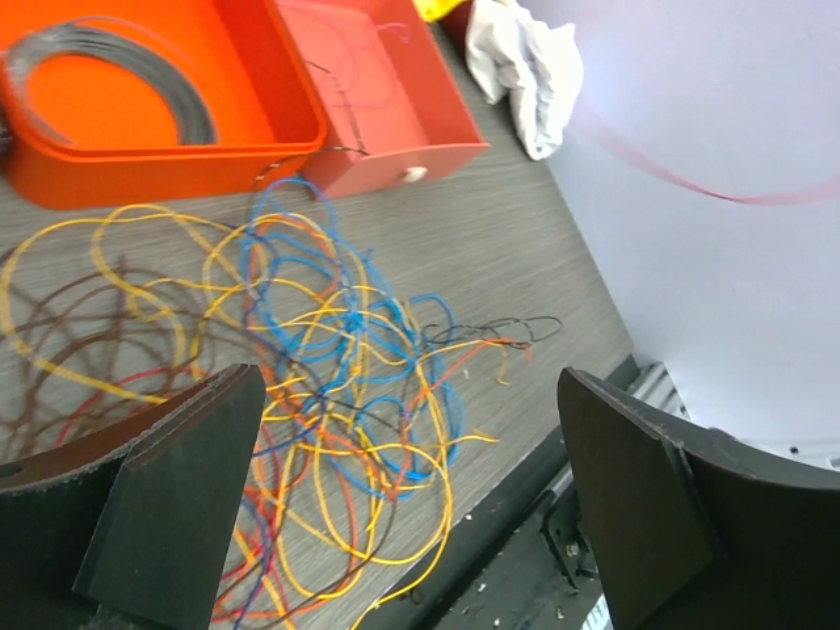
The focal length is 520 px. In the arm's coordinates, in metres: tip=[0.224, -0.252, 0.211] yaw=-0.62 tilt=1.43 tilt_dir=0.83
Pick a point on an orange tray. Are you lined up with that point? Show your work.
Orange tray: pixel (231, 46)
Where the gripper would land if lowered vertically: (181, 484)
Gap right in the picture ≈ -0.038 m, ignoring height (the point only appears right of the landing spot because of the viewpoint)
Gap up in the picture ≈ 0.333 m
Picture right, in the arm's axes = (cos(yaw), sin(yaw)) = (cos(-0.62), sin(-0.62)) = (0.814, -0.581)
Picture up, in the arm's axes = (-sin(yaw), cos(yaw)) = (0.581, 0.814)
Move = gap right × picture right + gap up × picture up = -0.038 × (0.814, -0.581) + 0.333 × (0.581, 0.814) = (0.163, 0.293) m
Goal = tip + move = (0.224, -0.252) + (0.163, 0.293) = (0.387, 0.041) m
Length of the move = √(0.163² + 0.293²) = 0.335 m
Lined up (within 0.02 m)? 0.335 ≥ 0.02, so no
